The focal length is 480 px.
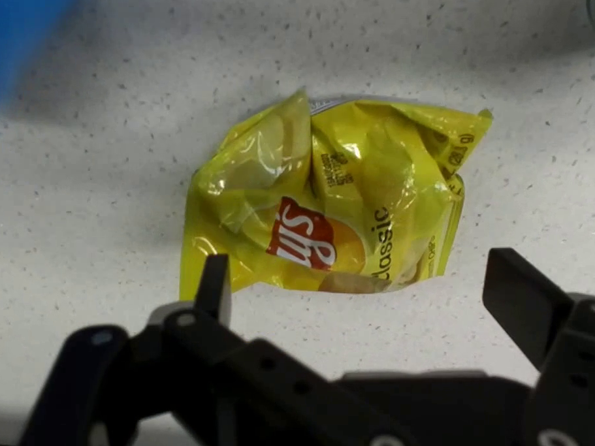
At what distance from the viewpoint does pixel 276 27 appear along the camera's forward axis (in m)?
0.207

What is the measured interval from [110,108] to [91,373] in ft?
0.565

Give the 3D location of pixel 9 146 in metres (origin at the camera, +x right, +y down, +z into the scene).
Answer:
(-0.154, -0.041, 0.245)

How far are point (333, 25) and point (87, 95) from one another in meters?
0.122

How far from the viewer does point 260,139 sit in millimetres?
206

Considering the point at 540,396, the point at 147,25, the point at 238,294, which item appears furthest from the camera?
the point at 238,294

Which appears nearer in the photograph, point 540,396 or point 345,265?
point 540,396

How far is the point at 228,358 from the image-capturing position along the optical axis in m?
0.092

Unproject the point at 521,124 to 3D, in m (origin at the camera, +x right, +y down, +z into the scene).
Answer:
(0.109, -0.048, 0.238)

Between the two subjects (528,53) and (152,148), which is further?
(152,148)

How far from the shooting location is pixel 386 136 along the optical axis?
22.1cm

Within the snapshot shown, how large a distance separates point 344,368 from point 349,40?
9.95 inches

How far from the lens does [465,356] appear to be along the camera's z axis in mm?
361

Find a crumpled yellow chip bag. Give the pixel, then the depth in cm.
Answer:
[330, 202], 23.1 cm

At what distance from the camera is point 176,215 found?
275 millimetres

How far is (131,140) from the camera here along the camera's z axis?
9.54 inches

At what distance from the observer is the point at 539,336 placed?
13.3 centimetres

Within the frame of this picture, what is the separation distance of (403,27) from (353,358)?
24.4 cm
